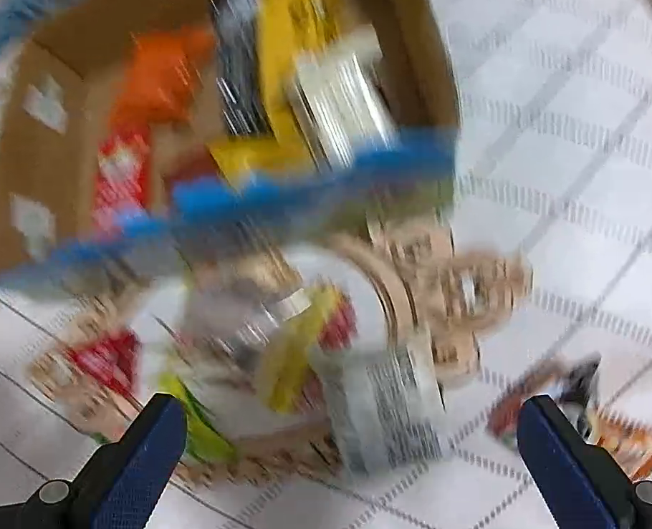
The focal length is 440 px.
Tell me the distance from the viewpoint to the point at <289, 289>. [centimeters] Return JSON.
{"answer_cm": 30.2}
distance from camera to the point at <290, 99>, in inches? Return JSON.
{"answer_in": 10.9}
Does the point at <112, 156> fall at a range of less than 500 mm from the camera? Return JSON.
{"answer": true}
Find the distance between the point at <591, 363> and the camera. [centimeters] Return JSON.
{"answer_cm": 22.8}
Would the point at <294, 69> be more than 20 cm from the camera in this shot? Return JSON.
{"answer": true}
